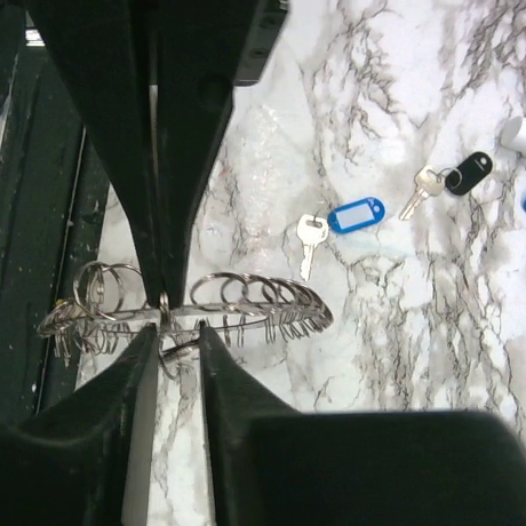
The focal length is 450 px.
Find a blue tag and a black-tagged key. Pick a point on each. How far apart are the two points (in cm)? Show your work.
Blue tag: at (366, 212), depth ≈ 36.8 cm
Black-tagged key: at (475, 168), depth ≈ 37.5 cm
Difference across the image ≈ 10.3 cm
Depth difference = 37.5 - 36.8 = 0.7 cm
Straight-line distance = √(difference across the image² + depth difference²) = √(10.3² + 0.7²) = 10.3 cm
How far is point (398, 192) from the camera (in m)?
0.374
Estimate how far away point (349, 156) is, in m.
0.376
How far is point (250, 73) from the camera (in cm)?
14.2
